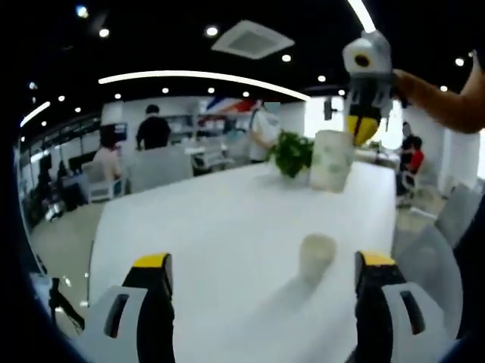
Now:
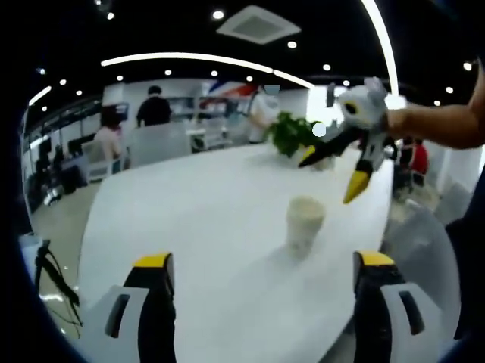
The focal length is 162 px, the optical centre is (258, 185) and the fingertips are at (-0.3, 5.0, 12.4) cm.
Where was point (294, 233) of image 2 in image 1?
[307, 268]
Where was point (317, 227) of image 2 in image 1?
[330, 261]
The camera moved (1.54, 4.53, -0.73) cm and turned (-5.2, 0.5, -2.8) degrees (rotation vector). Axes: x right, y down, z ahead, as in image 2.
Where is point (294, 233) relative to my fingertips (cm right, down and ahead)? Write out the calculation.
Match in image 1: (307, 268)
Lens distortion: too large to triangulate
Depth ≈ 28.3 cm
Right of the camera ≈ 6.6 cm
Down from the camera ≈ 8.8 cm
Offset = (right, down, depth) - fingertips = (6.6, 8.8, 28.3) - (-0.3, 5.0, 12.4) = (6.9, 3.8, 15.9) cm
Between the fingers? no
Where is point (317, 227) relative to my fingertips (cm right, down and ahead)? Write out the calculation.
Match in image 1: (330, 261)
Lens distortion: too large to triangulate
Depth ≈ 26.8 cm
Right of the camera ≈ 10.6 cm
Down from the camera ≈ 7.4 cm
Offset = (right, down, depth) - fingertips = (10.6, 7.4, 26.8) - (-0.3, 5.0, 12.4) = (10.9, 2.4, 14.4) cm
Between the fingers? no
